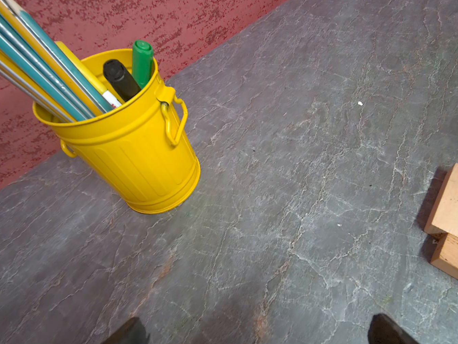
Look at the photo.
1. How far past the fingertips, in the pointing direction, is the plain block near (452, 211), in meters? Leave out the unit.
0.109
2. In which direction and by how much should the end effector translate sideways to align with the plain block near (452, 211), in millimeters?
right: 168
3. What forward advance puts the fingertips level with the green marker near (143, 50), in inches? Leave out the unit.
5.5
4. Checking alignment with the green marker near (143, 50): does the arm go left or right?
left
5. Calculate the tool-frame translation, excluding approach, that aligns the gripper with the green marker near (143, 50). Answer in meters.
left: 0.087, up: 0.101
